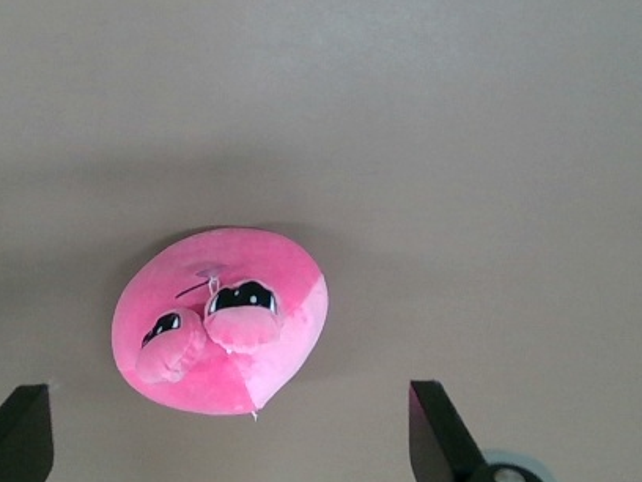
1. Horizontally speaking, is the toy near [221, 318] right of the tool tip? Format: JSON
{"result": false}
2. Measured only along the gripper's pointing direction, how far away from the fingertips is the toy near [221, 318] in meters? Format: JSON
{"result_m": 0.256}
